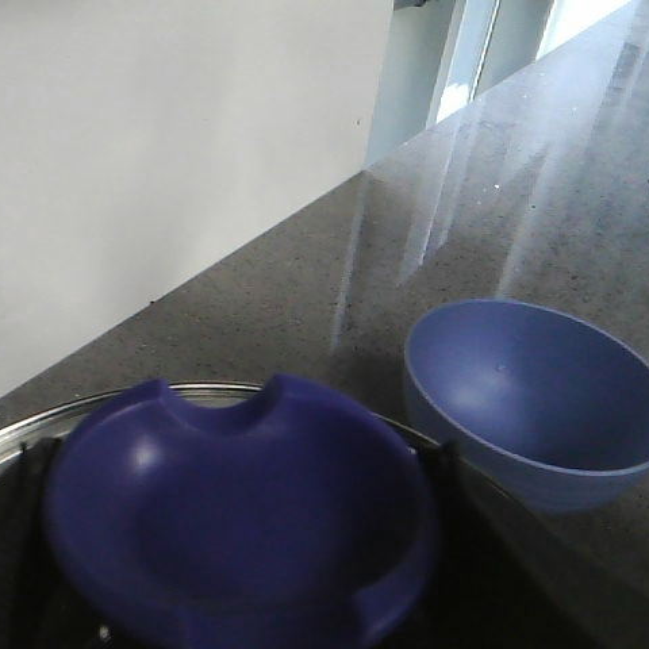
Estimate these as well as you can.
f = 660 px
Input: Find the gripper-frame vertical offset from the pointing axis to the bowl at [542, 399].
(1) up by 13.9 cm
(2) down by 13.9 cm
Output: 2
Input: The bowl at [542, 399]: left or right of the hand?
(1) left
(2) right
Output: 2
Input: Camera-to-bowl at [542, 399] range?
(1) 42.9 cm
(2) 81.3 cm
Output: 1
